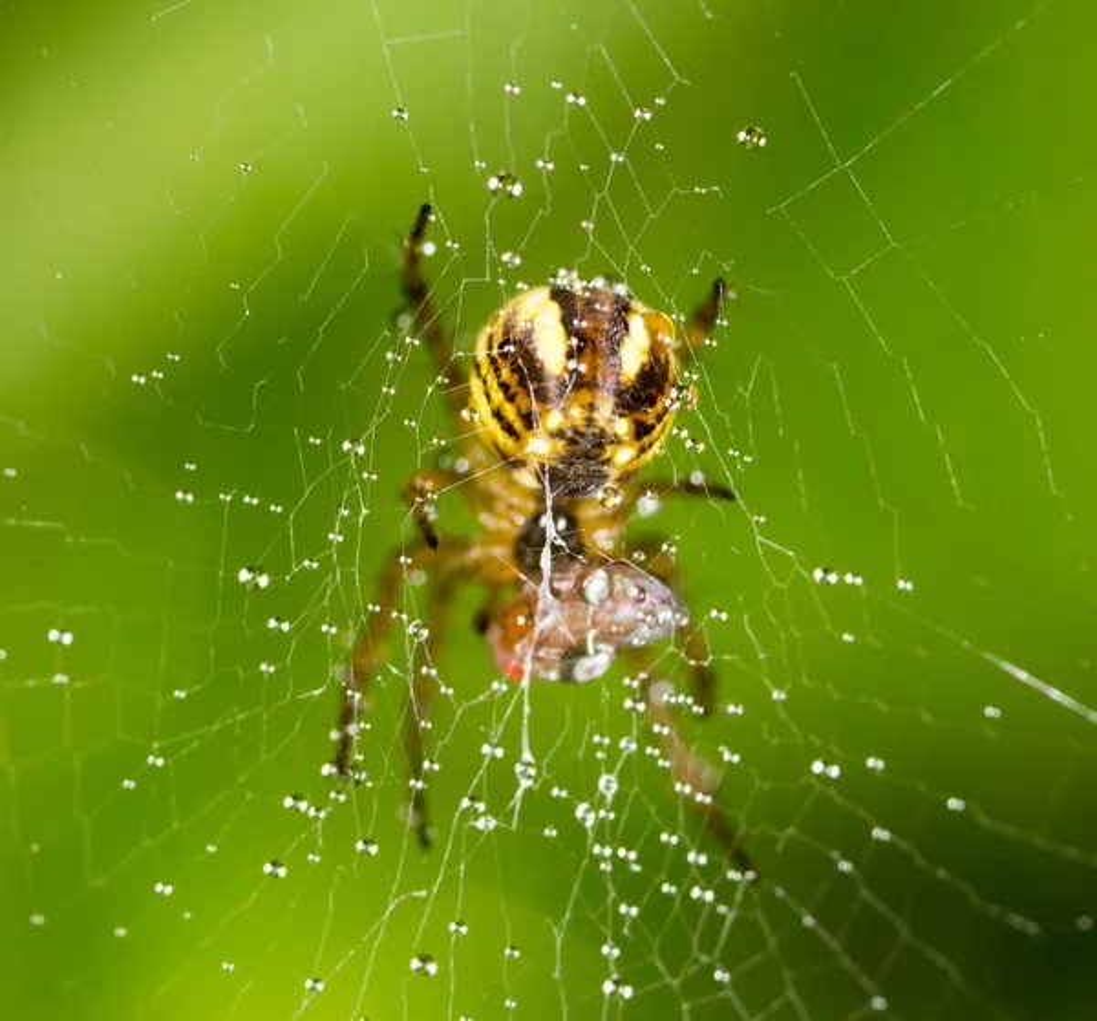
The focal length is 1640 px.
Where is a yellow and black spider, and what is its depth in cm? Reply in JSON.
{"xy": [549, 513], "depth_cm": 2.8}
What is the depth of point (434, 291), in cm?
2.9
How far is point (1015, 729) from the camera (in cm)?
3.2
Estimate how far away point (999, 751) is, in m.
0.032
